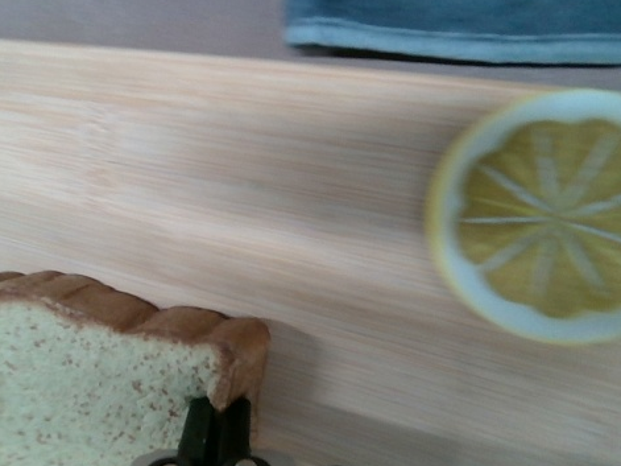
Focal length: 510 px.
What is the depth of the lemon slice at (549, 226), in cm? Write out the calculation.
True size ≈ 5.9 cm
Endpoints: (549, 94), (549, 341)
Apparent size = 341 - 94 = 247 px
Distance from the camera = focal length × true size / apparent size = 510 × 5.9 / 247 = 12.2 cm
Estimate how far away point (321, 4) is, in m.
0.13
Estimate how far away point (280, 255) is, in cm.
15.2
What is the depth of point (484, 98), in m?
0.12
